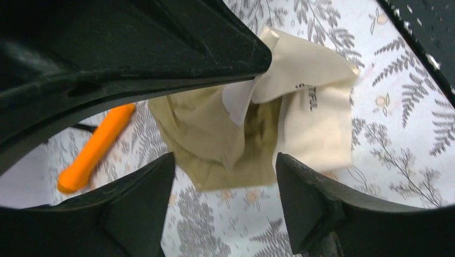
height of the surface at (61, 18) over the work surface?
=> 21.2 centimetres.
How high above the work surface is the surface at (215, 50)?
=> 16.8 centimetres.
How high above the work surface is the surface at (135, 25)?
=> 19.4 centimetres.
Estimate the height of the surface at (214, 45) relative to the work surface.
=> 16.8 centimetres.
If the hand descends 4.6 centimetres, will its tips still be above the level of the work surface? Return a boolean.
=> True.
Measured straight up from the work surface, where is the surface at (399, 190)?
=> 0.0 centimetres.
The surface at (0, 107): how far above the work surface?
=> 22.4 centimetres.
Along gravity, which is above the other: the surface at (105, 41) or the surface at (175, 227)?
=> The surface at (105, 41).
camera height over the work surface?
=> 24.0 centimetres.
